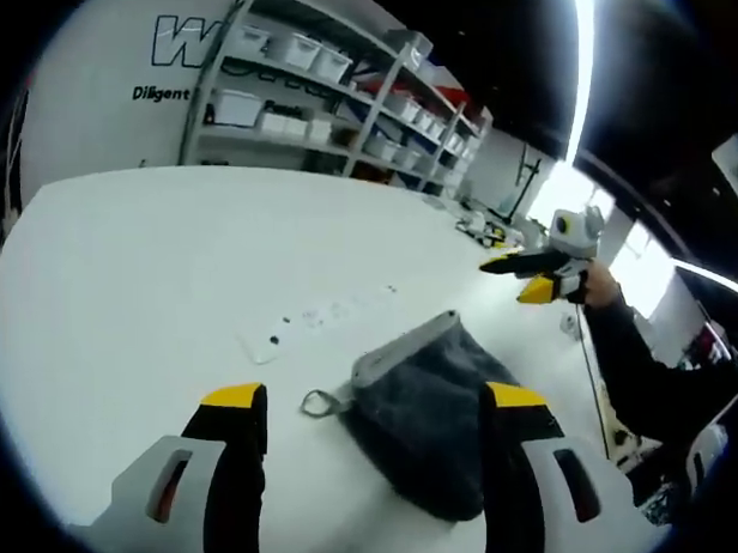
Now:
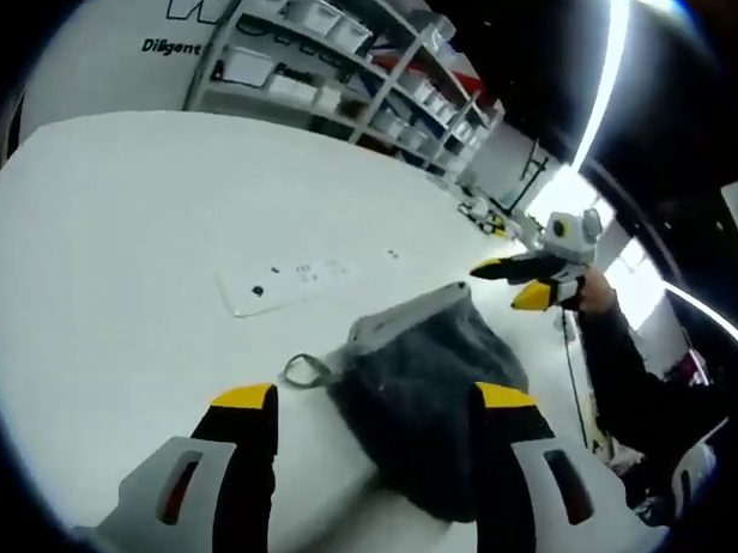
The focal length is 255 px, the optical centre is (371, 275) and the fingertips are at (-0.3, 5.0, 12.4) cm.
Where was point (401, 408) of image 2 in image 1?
[396, 429]
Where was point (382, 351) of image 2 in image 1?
[377, 383]
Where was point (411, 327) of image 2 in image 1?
[403, 360]
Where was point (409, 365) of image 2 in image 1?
[399, 395]
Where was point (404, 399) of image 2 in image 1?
[397, 421]
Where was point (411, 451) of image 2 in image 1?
[409, 464]
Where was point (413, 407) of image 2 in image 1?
[405, 427]
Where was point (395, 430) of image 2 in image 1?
[393, 447]
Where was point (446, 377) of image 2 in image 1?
[435, 400]
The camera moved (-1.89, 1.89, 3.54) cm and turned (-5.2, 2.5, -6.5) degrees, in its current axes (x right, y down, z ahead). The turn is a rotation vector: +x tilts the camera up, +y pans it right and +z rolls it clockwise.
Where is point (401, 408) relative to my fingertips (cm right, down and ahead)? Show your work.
Match in image 1: (396, 429)
Lens distortion: large, but it has little effect on this depth
With the camera's turn undone = (396, 429) rotated by (5.2, -2.5, 6.5) degrees = (368, 400)
Parallax in x = 368 - 401 = -33 px
Pixels from centre = 368 - 371 = -3 px
Depth = (focal length * move right - pixels from centre * move ahead) / parallax = (255 * (-1.89) - (-3) * 3.54) / (-33) = (-481.95 - (-10.62)) / (-33) = -471.33 / (-33) = 14.3 cm
Right of the camera: about 1.9 cm
Down from the camera: about 8.4 cm
From the fingertips = (right, down, depth) - fingertips = (1.9, 8.4, 14.3) - (-0.3, 5.0, 12.4) = (2.2, 3.4, 1.9) cm
Between the fingers? no
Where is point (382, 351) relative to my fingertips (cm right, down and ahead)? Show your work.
Match in image 1: (377, 383)
Lens distortion: small
With the camera's turn undone = (377, 383) rotated by (5.2, -2.5, 6.5) degrees = (355, 356)
Parallax in x = 355 - 382 = -27 px
Pixels from centre = 355 - 371 = -16 px
Depth = (focal length * move right - pixels from centre * move ahead) / parallax = (255 * (-1.89) - (-16) * 3.54) / (-27) = (-481.95 - (-56.64)) / (-27) = -425.31 / (-27) = 15.8 cm
Right of the camera = (x - centre x) * depth / focal length = (382 - 371) * 15.8 / 255 = 0.7 cm
Down from the camera = (y - centre y) * depth / focal length = (351 - 275) * 15.8 / 255 = 4.7 cm
From the fingertips = (right, down, depth) - fingertips = (0.7, 4.7, 15.8) - (-0.3, 5.0, 12.4) = (1.0, -0.3, 3.4) cm
Between the fingers? no
